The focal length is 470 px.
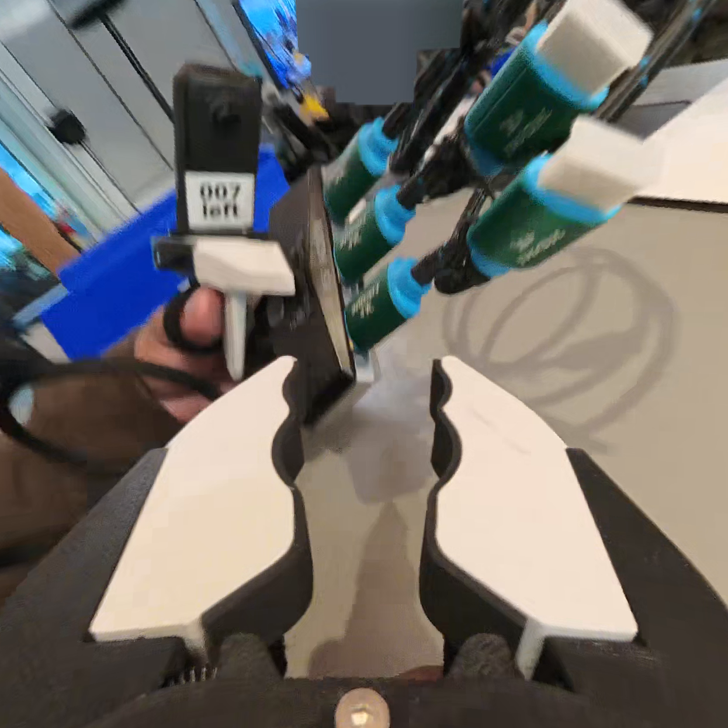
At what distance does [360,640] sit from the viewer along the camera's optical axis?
0.175m

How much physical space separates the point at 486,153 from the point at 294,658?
0.625 feet

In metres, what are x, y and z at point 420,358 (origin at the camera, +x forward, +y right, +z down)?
(0.291, 0.035, -0.002)

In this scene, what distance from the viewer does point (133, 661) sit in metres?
0.057

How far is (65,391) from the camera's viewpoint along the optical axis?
0.952 feet

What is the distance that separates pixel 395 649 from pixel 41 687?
14.0 centimetres

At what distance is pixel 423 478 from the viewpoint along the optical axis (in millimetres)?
220

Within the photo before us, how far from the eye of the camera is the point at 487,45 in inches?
4.99

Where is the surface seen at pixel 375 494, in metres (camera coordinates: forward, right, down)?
(0.227, 0.006, 0.065)

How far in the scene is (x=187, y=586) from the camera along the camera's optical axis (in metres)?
0.066

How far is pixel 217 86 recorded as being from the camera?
0.257 meters

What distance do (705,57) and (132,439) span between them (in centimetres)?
419.4

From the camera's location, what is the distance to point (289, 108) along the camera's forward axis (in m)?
3.582

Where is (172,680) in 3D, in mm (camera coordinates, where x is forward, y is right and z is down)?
(58, -24, 40)

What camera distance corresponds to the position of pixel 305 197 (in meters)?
0.182
